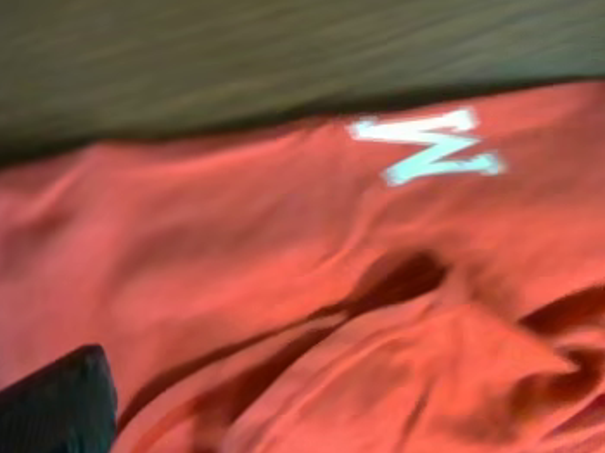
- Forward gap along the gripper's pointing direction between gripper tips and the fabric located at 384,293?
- about 3.8 inches
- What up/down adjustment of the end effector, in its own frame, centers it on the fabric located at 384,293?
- 2.3 inches down
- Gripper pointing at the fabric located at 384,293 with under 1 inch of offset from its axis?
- nope
